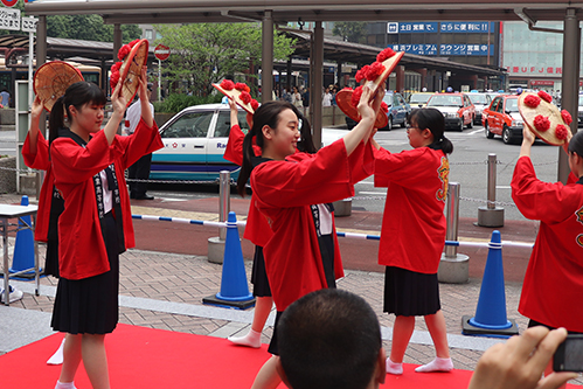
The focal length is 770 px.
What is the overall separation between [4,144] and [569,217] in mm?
22566

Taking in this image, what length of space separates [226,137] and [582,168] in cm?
933

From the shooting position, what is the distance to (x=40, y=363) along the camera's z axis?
5.17 m

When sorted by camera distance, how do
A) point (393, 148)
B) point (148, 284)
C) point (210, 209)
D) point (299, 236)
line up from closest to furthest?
point (299, 236), point (148, 284), point (210, 209), point (393, 148)

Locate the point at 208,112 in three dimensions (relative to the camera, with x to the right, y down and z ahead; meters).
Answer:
(-1.46, -1.44, 13.52)

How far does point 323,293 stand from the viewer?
1.90m

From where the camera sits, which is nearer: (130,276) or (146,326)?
(146,326)

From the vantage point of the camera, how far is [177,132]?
13.5 m

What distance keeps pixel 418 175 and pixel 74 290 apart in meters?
2.17

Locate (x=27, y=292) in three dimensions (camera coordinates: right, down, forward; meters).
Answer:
(-2.44, 0.91, 7.04)

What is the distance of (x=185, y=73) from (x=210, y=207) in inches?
608

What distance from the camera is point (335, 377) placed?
1751 mm

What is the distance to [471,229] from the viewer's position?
1052 cm

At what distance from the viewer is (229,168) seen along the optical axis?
13.0m

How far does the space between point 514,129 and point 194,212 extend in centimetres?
1808

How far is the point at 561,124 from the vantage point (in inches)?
181

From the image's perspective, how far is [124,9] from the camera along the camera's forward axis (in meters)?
10.2

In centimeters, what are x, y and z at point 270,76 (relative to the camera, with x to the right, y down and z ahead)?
(-26, -145, 944)

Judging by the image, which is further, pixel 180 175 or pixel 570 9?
pixel 180 175

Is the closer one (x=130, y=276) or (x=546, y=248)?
(x=546, y=248)

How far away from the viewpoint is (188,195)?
13511 mm

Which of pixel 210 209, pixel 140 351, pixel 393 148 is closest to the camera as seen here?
pixel 140 351

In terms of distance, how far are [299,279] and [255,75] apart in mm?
24897
